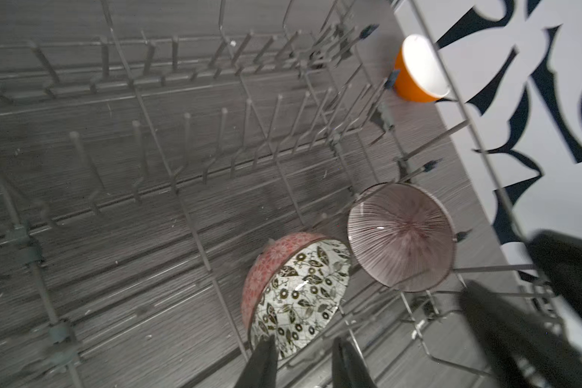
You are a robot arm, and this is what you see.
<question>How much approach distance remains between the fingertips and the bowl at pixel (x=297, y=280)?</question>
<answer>Roughly 13.8 cm.</answer>
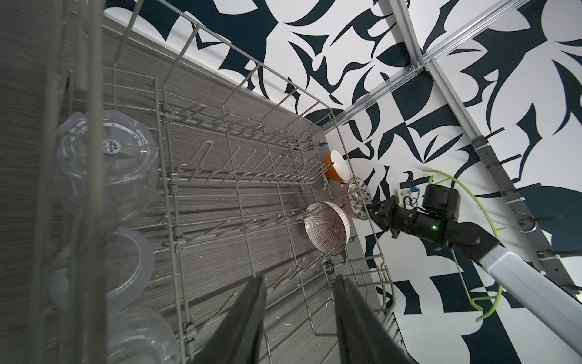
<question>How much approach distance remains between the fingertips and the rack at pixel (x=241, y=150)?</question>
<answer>Roughly 38.5 cm.</answer>
